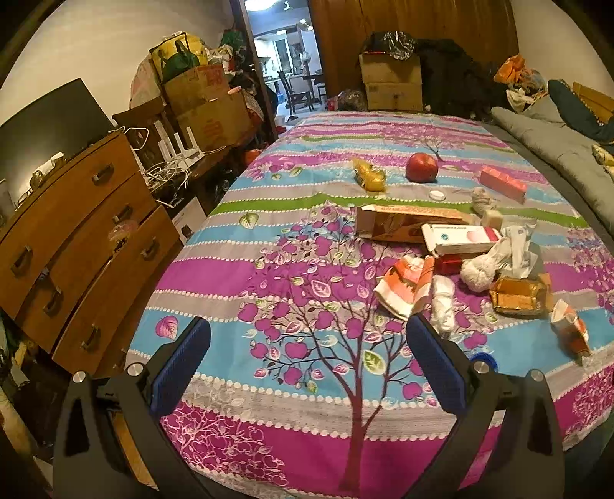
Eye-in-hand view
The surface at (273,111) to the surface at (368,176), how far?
That's roughly 204.3 cm.
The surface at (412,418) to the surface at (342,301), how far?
That's roughly 15.8 cm.
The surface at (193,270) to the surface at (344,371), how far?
That's roughly 29.2 cm.
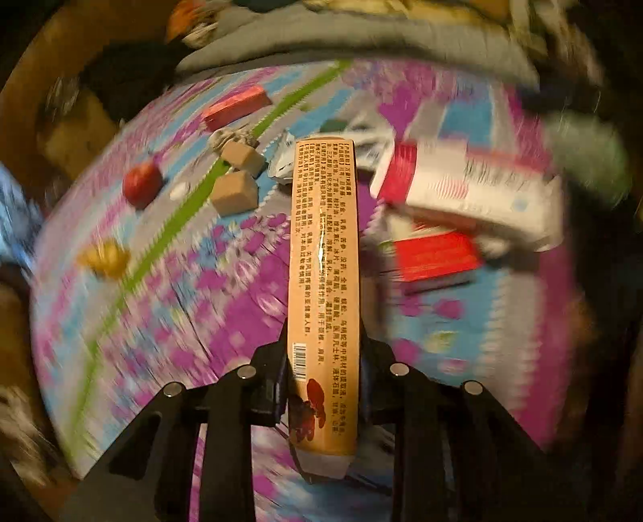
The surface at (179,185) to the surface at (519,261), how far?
That's roughly 44.9 cm.
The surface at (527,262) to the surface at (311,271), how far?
That's roughly 18.8 cm.
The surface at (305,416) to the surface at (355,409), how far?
That's roughly 1.9 cm.
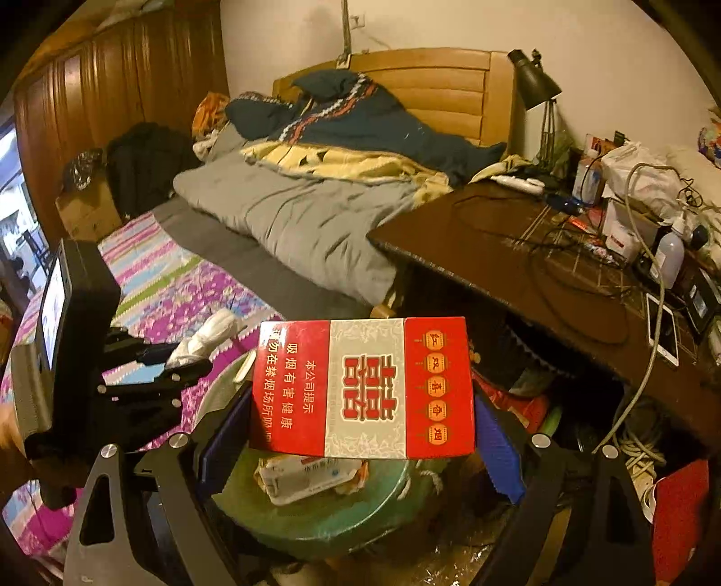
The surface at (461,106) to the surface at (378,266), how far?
That's roughly 81.3 cm.
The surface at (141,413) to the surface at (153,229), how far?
That's roughly 116.6 cm.
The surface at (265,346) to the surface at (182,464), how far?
That's roughly 6.2 cm.
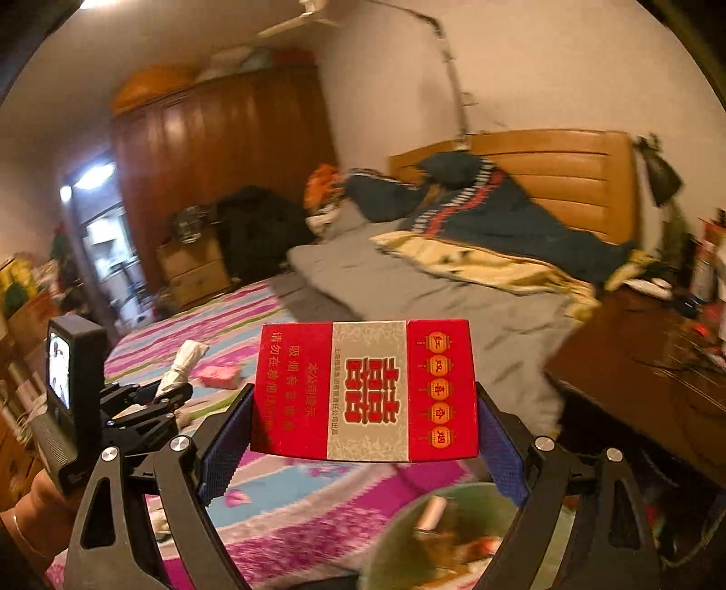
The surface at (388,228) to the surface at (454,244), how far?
That's roughly 49.8 cm.
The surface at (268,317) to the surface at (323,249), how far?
That's roughly 47.6 cm.
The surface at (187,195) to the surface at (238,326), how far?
That's roughly 158.1 cm.
